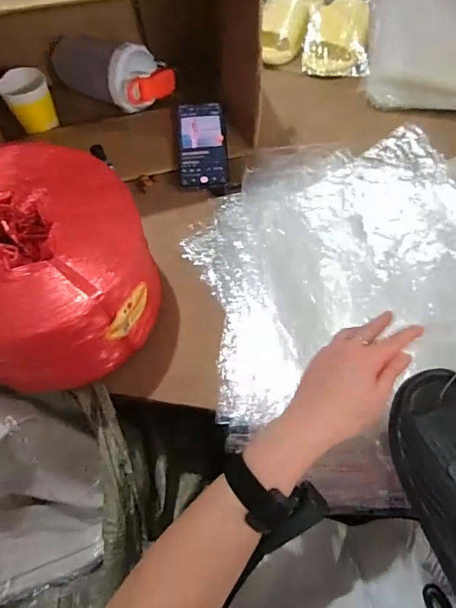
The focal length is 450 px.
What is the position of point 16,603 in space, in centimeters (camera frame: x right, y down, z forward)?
(-22.0, 31.7, 46.9)

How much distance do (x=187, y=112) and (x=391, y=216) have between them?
375mm

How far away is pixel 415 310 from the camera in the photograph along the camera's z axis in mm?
516

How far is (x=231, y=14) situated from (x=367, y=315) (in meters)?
0.441

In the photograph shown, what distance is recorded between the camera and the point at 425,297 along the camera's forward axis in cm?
52.1

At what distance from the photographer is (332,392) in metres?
0.363

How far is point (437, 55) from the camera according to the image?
0.782m

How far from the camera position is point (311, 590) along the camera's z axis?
1.577 feet

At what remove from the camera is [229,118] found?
0.732 metres

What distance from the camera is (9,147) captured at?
0.570 metres

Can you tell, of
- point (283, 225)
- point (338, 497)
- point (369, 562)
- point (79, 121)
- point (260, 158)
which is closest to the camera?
point (338, 497)

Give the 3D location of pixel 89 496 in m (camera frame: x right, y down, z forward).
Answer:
(-0.168, 0.239, 0.551)

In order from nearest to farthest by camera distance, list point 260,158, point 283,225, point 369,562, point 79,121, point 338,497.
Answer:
1. point 338,497
2. point 369,562
3. point 283,225
4. point 260,158
5. point 79,121

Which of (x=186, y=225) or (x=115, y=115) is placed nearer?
(x=186, y=225)

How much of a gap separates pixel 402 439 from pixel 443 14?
82.0 cm

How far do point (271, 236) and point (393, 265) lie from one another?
0.525 ft

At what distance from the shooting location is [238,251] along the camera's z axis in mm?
595

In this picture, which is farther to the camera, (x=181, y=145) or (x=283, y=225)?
(x=181, y=145)

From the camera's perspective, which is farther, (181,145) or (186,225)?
(181,145)

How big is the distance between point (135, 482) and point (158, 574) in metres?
0.146

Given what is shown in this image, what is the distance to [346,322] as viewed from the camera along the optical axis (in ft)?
1.719

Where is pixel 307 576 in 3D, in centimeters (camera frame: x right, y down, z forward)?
(9.3, 31.3, 48.6)

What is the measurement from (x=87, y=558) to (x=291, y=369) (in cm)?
33.0
